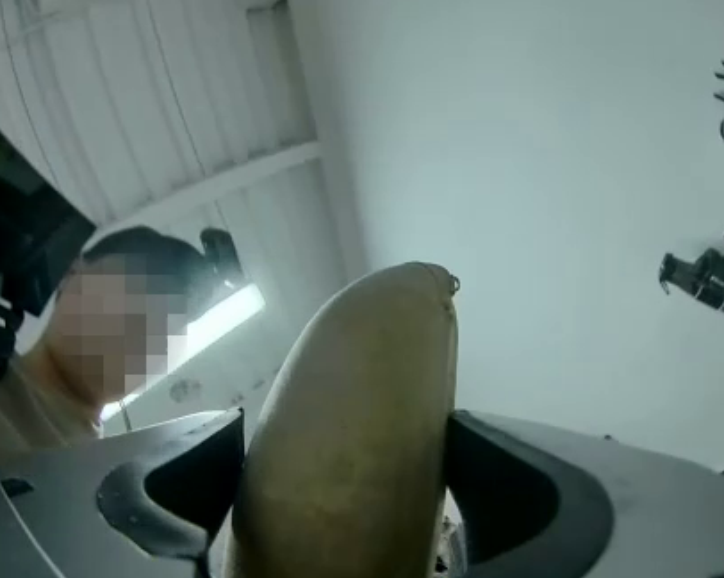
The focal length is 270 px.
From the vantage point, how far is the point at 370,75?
1.019 m

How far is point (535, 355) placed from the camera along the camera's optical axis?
47.40 inches

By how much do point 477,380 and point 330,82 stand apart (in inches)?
77.24

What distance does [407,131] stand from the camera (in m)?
1.077

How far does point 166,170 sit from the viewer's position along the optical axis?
1166 millimetres

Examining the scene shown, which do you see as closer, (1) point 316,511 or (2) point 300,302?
(1) point 316,511

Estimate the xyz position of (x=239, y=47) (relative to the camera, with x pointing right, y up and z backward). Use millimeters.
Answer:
(-670, 1383, -1118)

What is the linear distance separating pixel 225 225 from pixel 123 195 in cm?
62.2

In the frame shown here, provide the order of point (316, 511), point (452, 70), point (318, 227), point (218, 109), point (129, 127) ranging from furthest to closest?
point (318, 227) > point (218, 109) > point (129, 127) > point (452, 70) > point (316, 511)

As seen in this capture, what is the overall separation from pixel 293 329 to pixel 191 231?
120.0 cm

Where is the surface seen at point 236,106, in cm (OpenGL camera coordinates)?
(-71.3, 106.4, -127.1)

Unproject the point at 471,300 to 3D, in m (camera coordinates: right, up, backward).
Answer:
(0.568, -0.061, -1.353)

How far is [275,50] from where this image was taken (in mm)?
1249

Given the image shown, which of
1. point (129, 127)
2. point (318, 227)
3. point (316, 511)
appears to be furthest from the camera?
point (318, 227)

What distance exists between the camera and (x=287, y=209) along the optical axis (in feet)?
5.856

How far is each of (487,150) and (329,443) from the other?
1086mm

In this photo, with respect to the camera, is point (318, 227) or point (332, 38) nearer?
point (332, 38)

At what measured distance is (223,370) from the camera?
1.951 m

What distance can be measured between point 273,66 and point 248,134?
0.462 m

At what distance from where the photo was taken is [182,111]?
109.4 cm

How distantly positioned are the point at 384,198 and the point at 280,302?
117.4 cm

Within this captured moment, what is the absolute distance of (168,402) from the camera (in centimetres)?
169.0

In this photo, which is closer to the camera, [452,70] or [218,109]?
[452,70]
